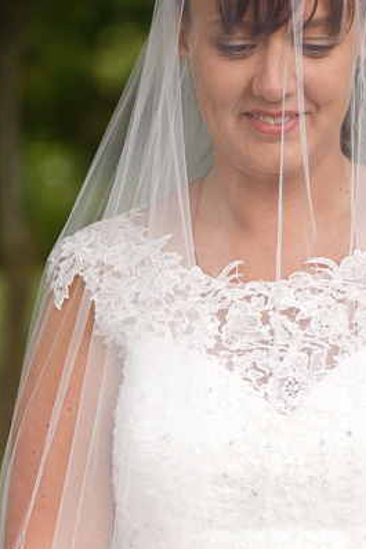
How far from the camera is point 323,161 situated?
8.24 feet

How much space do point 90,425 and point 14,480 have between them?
20cm

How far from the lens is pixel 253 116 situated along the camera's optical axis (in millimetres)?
2463

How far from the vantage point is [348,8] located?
8.04 feet

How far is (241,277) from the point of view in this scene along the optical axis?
8.29 feet

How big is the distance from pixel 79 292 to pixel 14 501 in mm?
461

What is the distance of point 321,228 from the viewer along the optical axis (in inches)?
99.0

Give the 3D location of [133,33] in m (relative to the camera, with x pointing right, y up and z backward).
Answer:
(-0.63, 3.11, -16.42)

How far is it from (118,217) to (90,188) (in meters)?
0.11

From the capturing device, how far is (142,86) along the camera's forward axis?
2683 mm

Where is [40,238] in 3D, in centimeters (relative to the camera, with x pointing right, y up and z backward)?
(-250, 61, -2192)

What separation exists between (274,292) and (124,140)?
20.1 inches

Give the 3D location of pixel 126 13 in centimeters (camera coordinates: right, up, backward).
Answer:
(-62, 290, -1415)

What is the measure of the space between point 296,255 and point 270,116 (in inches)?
11.0

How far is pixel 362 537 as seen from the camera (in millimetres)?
2345

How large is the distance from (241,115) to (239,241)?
0.26 metres

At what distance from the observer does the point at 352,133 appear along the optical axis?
253 centimetres

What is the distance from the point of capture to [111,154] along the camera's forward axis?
108 inches
